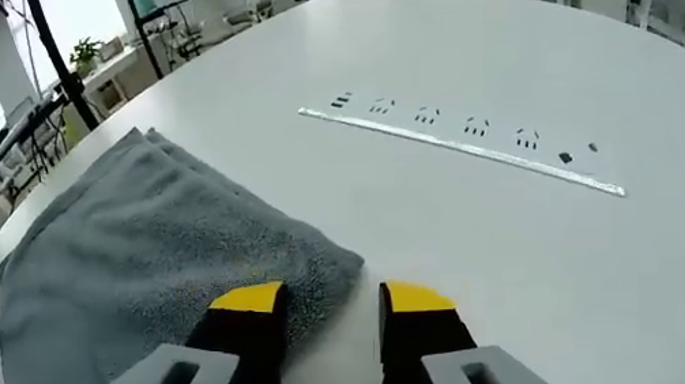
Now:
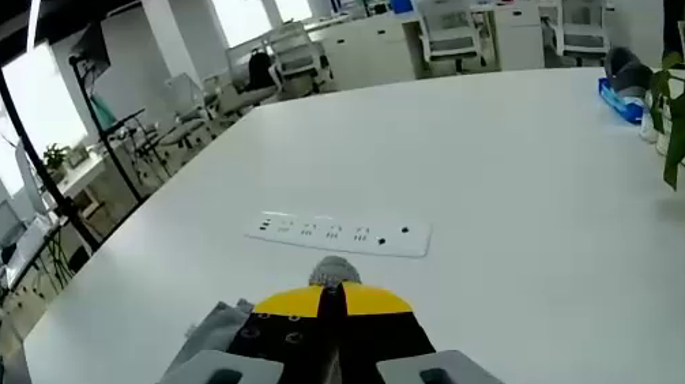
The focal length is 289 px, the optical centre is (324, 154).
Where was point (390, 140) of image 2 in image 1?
[518, 36]
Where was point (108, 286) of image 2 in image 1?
[79, 177]
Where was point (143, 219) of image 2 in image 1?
[158, 96]
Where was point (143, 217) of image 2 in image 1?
[159, 93]
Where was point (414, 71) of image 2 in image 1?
hidden
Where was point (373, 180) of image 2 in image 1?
[514, 70]
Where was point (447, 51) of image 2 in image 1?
hidden
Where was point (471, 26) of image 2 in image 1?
out of view
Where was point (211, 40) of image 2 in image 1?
out of view
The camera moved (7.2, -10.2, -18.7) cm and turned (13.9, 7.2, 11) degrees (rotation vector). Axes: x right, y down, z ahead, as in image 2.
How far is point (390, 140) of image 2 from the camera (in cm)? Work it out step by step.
Same point in image 1: (518, 36)
Lens distortion: too large to triangulate
Depth ~ 57.5 cm
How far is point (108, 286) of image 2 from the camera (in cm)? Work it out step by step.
Same point in image 1: (79, 177)
Lens distortion: too large to triangulate
Depth ~ 42.5 cm
